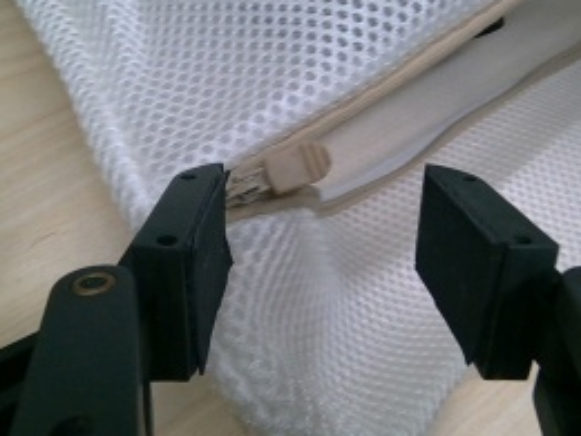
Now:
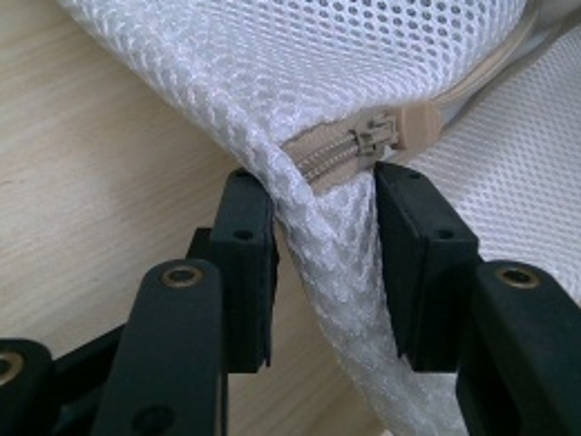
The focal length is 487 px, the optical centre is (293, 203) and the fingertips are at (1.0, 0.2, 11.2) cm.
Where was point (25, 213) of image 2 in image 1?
[66, 260]
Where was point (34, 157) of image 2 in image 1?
[75, 211]
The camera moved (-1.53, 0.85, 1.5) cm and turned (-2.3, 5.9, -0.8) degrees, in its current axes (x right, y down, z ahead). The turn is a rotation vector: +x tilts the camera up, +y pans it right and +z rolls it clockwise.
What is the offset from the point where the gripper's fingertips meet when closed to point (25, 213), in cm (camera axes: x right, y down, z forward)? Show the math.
In image 1: (66, 260)
Lens distortion: small
With the camera's turn undone = (66, 260) rotated by (2.3, -5.9, 0.8) degrees = (2, 239)
Disparity in y = 239 - 213 = 26 px
Pixels from centre = 239 - 203 = 36 px
Depth = (focal length * move down - pixels from centre * move ahead) / disparity = (487 * 0.85 - 36 * 1.5) / 26 = (413.95 - 54) / 26 = 359.95 / 26 = 13.8 cm
Right of the camera = (x - centre x) * depth / focal length = (25 - 293) * 13.8 / 487 = -7.6 cm
Down from the camera = (y - centre y) * depth / focal length = (213 - 203) * 13.8 / 487 = 0.3 cm
From the fingertips = (right, down, depth) - fingertips = (-7.6, 0.3, 13.8) - (1.0, 0.2, 11.2) = (-8.6, 0.1, 2.6) cm
Is that point where the fingertips would close? no
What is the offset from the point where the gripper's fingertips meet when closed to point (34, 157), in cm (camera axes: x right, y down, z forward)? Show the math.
In image 1: (75, 211)
Lens distortion: small
With the camera's turn undone = (75, 211) rotated by (2.3, -5.9, 0.8) degrees = (12, 188)
Disparity in y = 188 - 157 = 31 px
Pixels from centre = 188 - 203 = -15 px
Depth = (focal length * move down - pixels from centre * move ahead) / disparity = (487 * 0.85 - (-15) * 1.5) / 31 = (413.95 - (-22.5)) / 31 = 436.45 / 31 = 14.1 cm
Right of the camera = (x - centre x) * depth / focal length = (34 - 293) * 14.1 / 487 = -7.5 cm
Down from the camera = (y - centre y) * depth / focal length = (157 - 203) * 14.1 / 487 = -1.3 cm
From the fingertips = (right, down, depth) - fingertips = (-7.5, -1.3, 14.1) - (1.0, 0.2, 11.2) = (-8.5, -1.5, 2.9) cm
Is that point where the fingertips would close? no
